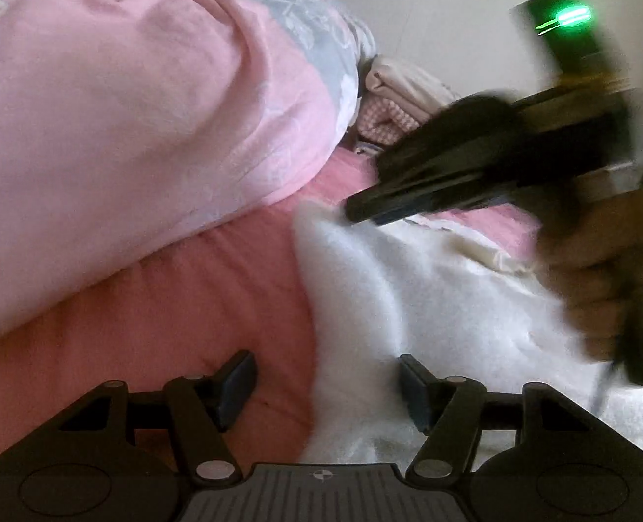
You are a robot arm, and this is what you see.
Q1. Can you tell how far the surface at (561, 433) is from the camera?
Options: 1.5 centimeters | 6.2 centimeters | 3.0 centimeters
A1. 6.2 centimeters

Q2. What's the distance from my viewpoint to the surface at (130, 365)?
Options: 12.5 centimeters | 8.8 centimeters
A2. 12.5 centimeters

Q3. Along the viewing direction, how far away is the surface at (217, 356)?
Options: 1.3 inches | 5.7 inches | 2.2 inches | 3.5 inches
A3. 5.7 inches

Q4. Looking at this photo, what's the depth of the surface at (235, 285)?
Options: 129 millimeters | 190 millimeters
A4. 190 millimeters

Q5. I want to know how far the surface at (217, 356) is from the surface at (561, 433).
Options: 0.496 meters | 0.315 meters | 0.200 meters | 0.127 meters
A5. 0.127 meters

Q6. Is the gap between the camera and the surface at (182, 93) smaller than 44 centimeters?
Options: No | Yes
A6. Yes

